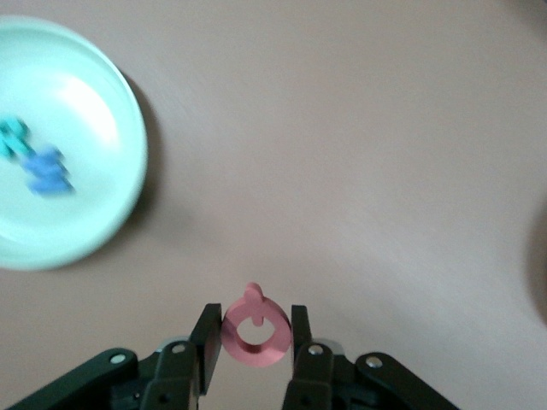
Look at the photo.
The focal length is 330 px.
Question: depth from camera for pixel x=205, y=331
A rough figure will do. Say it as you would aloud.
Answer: thirteen centimetres

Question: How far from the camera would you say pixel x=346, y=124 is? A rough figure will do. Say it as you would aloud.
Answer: thirty centimetres

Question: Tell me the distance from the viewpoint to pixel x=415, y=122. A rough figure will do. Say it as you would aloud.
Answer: thirty centimetres

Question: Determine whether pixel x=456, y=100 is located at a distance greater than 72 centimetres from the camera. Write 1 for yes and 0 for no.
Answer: 0

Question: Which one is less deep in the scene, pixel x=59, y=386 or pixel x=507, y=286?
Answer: pixel x=59, y=386

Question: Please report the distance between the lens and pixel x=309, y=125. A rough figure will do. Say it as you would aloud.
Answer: thirty centimetres

